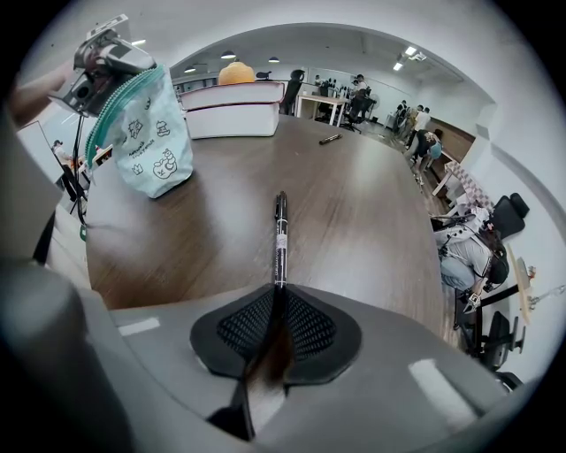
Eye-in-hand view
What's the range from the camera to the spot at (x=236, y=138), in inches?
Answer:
12.5 in
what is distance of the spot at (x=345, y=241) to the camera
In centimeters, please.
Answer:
14.2 cm
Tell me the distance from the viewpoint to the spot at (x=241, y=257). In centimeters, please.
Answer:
12.6 cm
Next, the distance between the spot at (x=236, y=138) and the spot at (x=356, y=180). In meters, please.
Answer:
0.316 m
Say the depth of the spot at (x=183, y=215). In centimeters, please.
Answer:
15.2 cm
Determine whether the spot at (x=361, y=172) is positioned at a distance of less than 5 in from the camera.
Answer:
no
